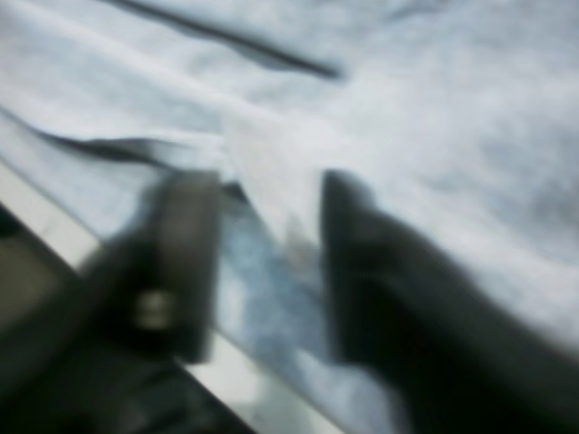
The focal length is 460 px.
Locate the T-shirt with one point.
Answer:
(482,96)

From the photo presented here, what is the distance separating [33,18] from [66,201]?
11.2 centimetres

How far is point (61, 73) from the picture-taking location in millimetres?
244

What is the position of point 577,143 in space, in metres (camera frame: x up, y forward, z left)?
(0.021, 0.134, -0.081)

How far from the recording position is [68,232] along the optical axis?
233 millimetres

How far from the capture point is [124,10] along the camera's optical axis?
231mm

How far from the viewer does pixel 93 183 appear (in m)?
0.23

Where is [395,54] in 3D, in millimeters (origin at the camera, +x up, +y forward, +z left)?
(54, 158, -35)

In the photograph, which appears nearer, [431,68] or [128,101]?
[431,68]

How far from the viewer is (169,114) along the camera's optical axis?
213 millimetres

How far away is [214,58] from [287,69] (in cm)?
3.8

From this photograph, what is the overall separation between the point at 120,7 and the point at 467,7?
17.0 centimetres

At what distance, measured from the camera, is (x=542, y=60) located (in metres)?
0.14

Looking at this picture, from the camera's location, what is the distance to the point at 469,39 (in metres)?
0.15

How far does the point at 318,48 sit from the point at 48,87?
0.518ft

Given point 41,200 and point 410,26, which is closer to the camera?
point 410,26

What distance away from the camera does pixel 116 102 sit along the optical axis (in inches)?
8.97
